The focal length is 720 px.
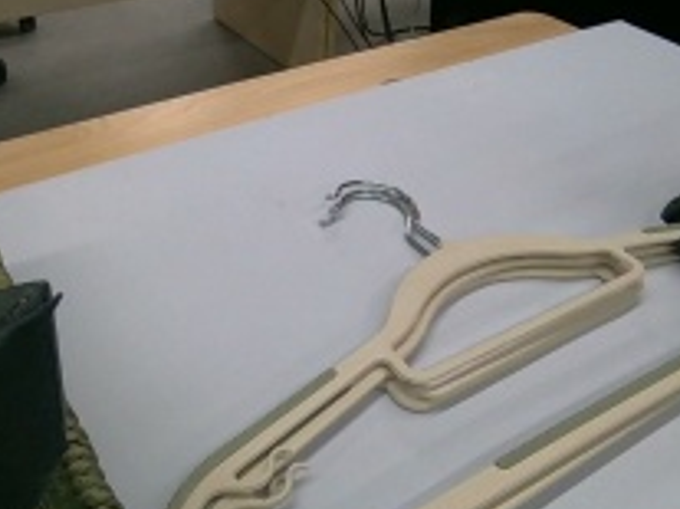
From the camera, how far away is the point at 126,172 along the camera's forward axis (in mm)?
443

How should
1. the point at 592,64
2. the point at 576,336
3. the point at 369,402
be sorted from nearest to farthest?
the point at 369,402, the point at 576,336, the point at 592,64

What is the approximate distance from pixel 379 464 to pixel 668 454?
123mm

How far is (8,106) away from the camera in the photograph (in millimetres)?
1718

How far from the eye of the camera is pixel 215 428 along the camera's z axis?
0.30 m

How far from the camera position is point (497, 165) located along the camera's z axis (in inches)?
18.83

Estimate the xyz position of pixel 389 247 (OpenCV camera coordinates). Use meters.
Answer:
(0.027, -0.004, 0.402)

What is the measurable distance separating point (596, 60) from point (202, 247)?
406 mm

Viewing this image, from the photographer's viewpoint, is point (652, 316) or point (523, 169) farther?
point (523, 169)

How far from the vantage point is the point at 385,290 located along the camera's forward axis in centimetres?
37.4

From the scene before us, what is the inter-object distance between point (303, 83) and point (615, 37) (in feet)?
0.97

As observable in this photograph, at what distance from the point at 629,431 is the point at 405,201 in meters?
0.19

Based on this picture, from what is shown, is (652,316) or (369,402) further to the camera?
(652,316)

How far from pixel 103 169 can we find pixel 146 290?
4.83 inches

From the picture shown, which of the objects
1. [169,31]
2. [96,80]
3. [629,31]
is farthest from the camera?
[169,31]

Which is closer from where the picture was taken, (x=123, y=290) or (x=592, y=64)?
(x=123, y=290)

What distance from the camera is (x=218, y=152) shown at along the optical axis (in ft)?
1.53

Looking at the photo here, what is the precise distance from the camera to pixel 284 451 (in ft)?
0.95

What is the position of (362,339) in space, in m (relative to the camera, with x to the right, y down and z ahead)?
(0.011, 0.041, 0.345)

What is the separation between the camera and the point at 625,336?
36.0cm

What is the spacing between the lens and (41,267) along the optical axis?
0.37m

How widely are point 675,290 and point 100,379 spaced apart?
299 millimetres

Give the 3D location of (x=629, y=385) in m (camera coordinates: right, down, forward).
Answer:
(0.133, 0.061, 0.334)
